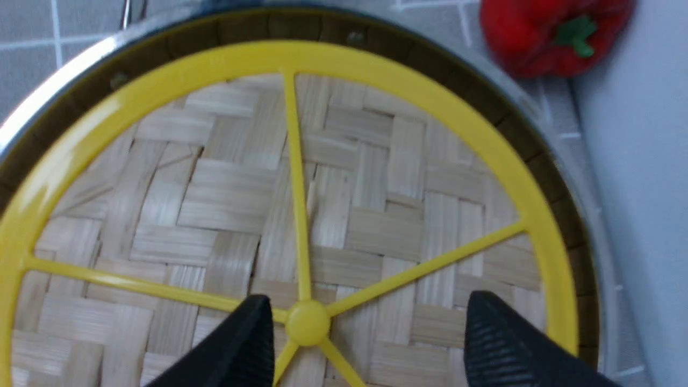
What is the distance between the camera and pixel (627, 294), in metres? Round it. 0.28 metres
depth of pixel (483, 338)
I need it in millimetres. 99 millimetres
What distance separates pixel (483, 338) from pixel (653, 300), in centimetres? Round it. 21 centimetres
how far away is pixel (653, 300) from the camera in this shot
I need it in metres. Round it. 0.26 metres
